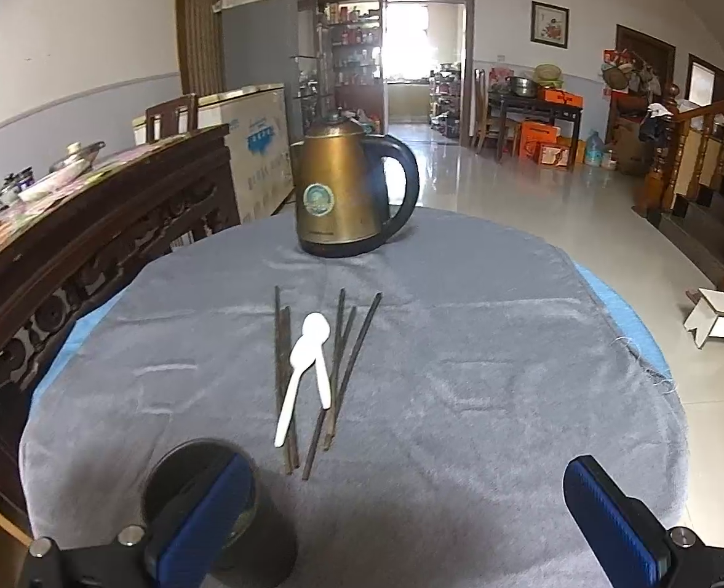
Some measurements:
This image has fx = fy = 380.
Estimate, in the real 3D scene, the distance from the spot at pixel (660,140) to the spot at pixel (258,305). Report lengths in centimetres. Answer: About 328.8cm.
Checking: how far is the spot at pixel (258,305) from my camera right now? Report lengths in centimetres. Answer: About 51.7cm.
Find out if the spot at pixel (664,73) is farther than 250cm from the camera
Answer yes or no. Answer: Yes.
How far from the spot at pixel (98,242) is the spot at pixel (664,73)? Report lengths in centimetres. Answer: About 590.5cm.
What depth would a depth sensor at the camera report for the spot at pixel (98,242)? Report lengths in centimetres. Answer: About 56.2cm.
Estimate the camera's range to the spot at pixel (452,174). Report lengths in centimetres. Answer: About 320.7cm.
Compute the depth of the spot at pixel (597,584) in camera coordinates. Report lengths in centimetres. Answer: About 17.8cm.
